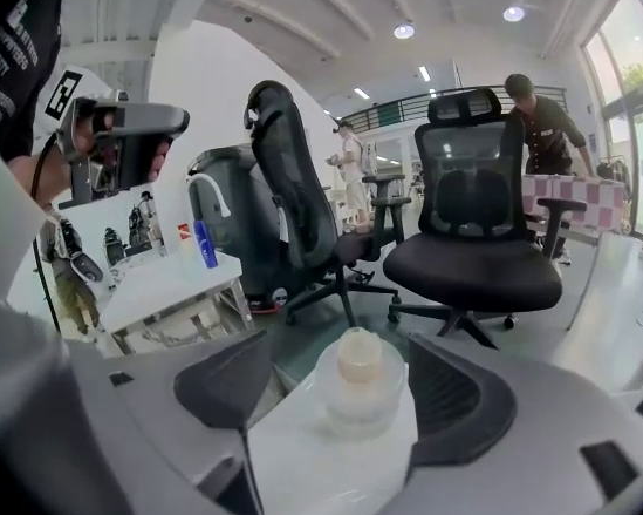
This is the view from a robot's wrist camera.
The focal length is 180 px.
The z-distance from the camera to pixel [307, 310] is 1115 mm.
For pixel [486, 278] versus pixel [251, 165], closer to the camera is pixel [486, 278].
From the camera's viewpoint, the farther of pixel [221, 197] and pixel [232, 136] is pixel [232, 136].
The difference in camera distance, pixel [404, 170] minus pixel [498, 216], is 4339 mm.
The 3D distance between pixel [232, 136] and pixel [307, 310] comes to 2277 mm.
The actual distance between pixel [221, 197] and pixel [404, 170] is close to 5806 mm.
